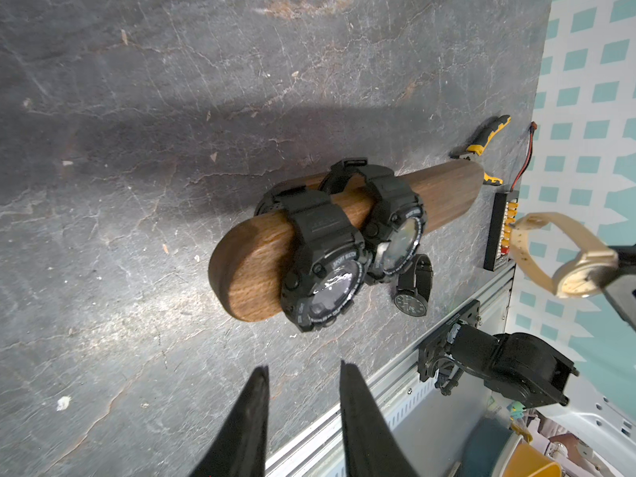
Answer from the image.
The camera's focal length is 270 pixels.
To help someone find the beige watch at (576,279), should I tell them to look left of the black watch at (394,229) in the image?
no
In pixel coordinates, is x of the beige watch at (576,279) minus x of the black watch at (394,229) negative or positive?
positive
